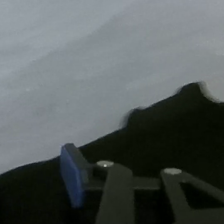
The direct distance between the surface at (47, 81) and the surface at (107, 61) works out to 64 millimeters.
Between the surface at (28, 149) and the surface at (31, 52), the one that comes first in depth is the surface at (28, 149).
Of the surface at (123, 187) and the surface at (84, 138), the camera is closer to the surface at (123, 187).
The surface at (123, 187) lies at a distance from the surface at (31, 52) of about 233 millimeters.
